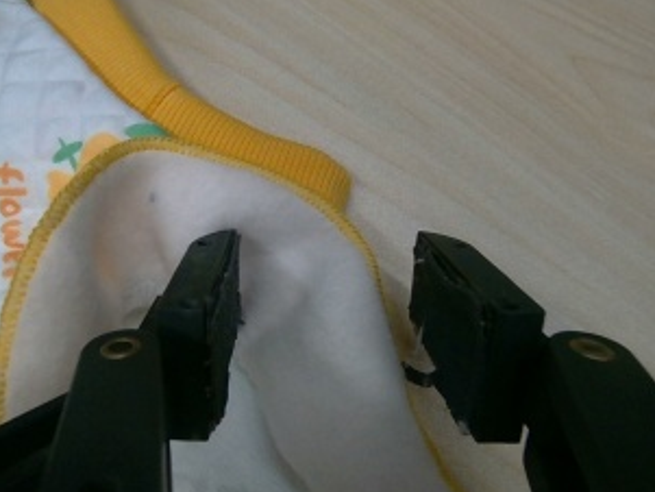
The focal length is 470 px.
(1) What's the camera depth reading for point column 336, row 127 in millimetres? Roughly is fine. Number only.
Solution: 137
(2) Guess how far point column 373, row 303 is from the lens. Use millimetres. Roughly is fine. Number only.
Solution: 88
(3) I'm wondering how far point column 183, row 410 is from point column 53, row 290. Use millimetres. Roughly is fine. Number only.
Solution: 31
(4) Find the depth of point column 125, row 160. Use millimetres. Roughly is fine. Number only.
Solution: 88
